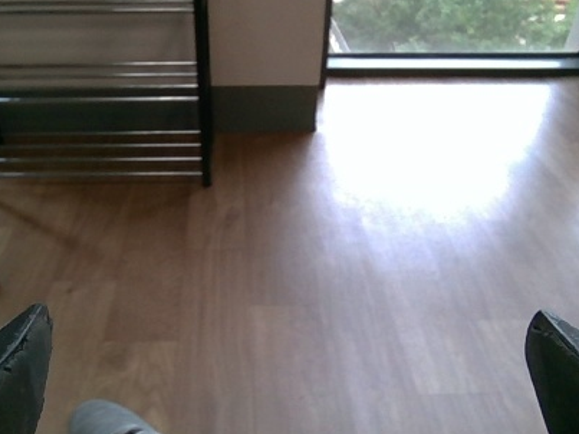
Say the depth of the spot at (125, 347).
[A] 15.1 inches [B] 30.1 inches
B
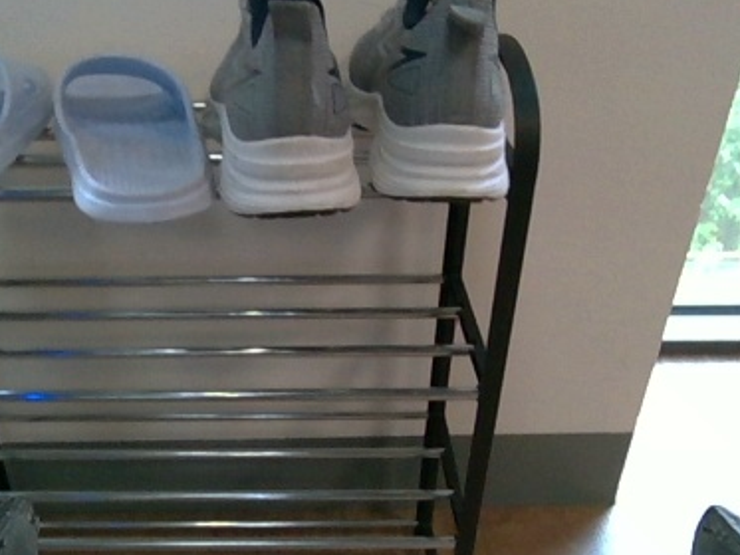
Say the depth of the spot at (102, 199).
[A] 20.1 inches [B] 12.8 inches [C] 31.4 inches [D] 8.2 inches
A
